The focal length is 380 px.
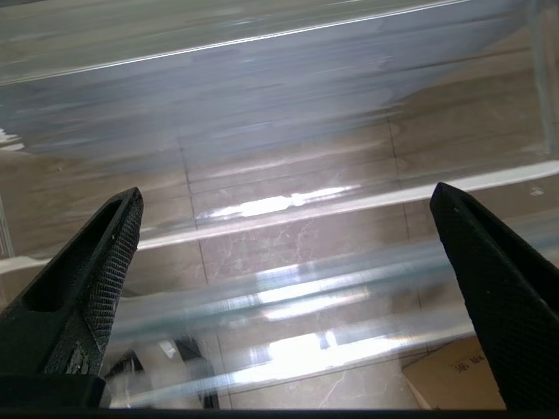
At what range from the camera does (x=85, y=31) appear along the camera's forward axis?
11.52 inches

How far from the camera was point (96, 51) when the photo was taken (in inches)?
11.48

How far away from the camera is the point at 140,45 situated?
29.1cm

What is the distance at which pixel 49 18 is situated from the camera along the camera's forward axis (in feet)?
0.956
